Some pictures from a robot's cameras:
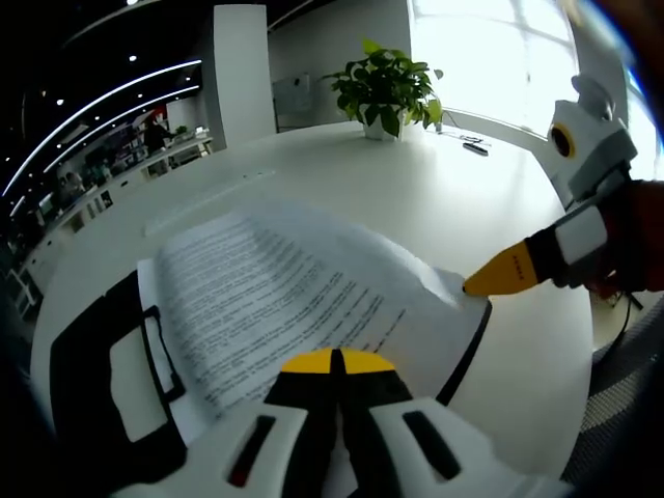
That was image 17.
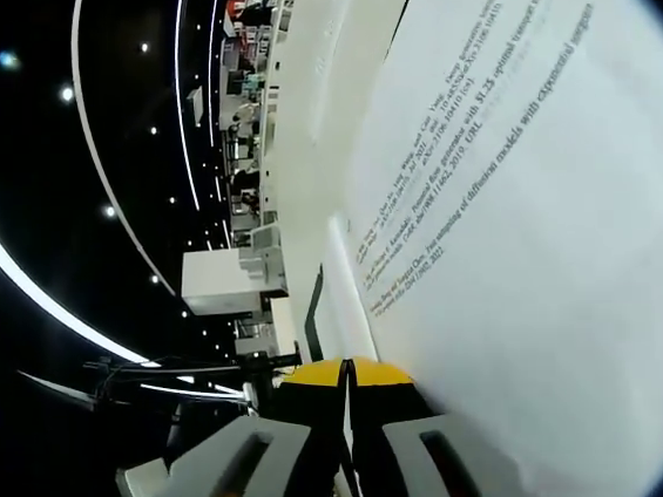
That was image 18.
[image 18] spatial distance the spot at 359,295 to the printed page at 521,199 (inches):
3.8
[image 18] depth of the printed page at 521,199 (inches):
1.4
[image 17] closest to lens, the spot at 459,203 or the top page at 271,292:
top page at 271,292
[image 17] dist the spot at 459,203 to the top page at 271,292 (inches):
10.9
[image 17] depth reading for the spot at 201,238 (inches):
8.8
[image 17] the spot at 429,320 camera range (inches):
5.1
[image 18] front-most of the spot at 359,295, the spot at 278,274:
spot at 359,295
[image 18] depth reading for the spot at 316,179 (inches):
9.5
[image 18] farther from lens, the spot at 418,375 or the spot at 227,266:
spot at 227,266
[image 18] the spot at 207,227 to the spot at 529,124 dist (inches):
223.3
